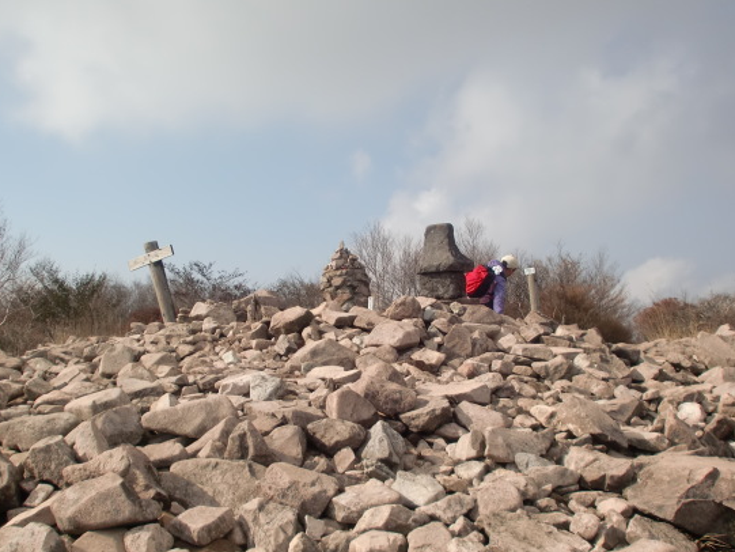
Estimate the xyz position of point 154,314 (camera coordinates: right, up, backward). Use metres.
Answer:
(-6.16, -1.14, -17.07)

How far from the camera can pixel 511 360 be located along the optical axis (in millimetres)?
5901

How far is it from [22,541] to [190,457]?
1.10 m

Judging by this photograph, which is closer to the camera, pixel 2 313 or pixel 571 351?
pixel 571 351

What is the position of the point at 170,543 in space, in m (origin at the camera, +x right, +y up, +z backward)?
(-0.93, -1.27, -2.74)

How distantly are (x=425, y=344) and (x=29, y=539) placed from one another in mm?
4055

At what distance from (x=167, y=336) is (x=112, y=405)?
301 cm

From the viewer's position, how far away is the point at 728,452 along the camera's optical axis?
4417 millimetres

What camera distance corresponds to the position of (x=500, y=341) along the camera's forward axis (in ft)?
21.5

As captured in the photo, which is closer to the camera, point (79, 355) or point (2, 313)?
point (79, 355)

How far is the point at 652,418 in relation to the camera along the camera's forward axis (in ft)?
16.7

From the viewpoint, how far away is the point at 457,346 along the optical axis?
19.6ft

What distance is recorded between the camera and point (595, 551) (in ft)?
9.55

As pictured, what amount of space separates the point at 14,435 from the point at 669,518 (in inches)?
153

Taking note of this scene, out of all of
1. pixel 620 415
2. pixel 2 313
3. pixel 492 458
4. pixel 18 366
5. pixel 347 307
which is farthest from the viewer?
pixel 2 313

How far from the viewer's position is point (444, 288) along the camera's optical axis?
1001 centimetres

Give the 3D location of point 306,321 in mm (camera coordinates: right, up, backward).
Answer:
(-669, -505, -6494)

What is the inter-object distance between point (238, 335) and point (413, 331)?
209 cm

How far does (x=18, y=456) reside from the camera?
349cm

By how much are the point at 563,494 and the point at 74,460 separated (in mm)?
2870

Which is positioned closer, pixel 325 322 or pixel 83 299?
pixel 325 322

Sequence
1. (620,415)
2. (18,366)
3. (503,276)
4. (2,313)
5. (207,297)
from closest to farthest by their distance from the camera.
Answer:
1. (620,415)
2. (18,366)
3. (503,276)
4. (2,313)
5. (207,297)

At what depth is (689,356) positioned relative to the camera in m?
7.22
